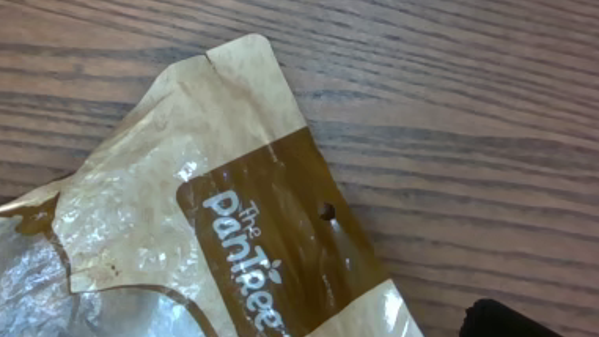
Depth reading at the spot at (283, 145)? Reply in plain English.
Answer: That's 19.9 centimetres.
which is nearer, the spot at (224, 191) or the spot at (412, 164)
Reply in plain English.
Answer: The spot at (224, 191) is in front.
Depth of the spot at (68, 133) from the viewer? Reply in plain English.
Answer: I'd estimate 20.7 centimetres.
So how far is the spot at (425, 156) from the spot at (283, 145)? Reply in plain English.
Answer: My estimate is 6.3 centimetres.
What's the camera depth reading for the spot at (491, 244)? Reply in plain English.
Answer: About 23.0 centimetres from the camera.
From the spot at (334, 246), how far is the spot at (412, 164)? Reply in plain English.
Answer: My estimate is 5.0 centimetres.
